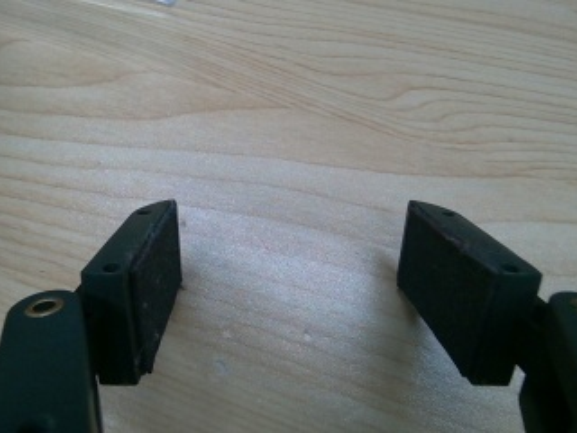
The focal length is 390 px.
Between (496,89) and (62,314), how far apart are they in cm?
15.7

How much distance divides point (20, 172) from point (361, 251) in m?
0.109

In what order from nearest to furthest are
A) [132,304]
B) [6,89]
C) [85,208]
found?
[132,304] < [85,208] < [6,89]

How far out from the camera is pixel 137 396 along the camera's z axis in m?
0.090

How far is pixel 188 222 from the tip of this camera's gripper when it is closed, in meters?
0.030

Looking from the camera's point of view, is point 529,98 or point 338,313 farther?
point 529,98

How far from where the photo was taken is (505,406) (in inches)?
3.78

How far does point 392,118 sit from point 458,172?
0.095 feet

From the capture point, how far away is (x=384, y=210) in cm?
12.1

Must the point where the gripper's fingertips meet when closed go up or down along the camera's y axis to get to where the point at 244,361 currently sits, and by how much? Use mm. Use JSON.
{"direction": "down", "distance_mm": 29}

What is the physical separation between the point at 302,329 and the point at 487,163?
83 mm

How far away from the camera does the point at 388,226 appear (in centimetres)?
11.8

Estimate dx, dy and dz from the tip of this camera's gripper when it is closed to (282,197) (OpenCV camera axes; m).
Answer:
(-0.002, -0.012, 0.008)

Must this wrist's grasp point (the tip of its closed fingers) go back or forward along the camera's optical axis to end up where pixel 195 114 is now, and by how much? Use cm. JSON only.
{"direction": "forward", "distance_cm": 2.1}

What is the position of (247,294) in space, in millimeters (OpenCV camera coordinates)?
(-11, 21, 104)

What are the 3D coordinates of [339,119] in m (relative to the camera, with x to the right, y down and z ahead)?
(0.018, -0.033, 0.137)

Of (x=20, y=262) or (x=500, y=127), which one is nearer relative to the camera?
(x=20, y=262)

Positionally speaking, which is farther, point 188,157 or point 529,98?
point 529,98

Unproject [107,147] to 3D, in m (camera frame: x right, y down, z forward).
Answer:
(-0.060, -0.023, 0.125)

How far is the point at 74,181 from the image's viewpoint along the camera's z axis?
11.8 cm

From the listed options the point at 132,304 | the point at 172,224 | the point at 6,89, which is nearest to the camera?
the point at 132,304

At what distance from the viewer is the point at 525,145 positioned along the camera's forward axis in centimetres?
13.8

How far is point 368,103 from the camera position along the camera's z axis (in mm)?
142

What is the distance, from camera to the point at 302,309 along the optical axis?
0.104 meters

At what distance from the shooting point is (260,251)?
0.364 feet

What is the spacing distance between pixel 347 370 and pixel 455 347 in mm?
30

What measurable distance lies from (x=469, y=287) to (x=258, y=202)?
65 millimetres
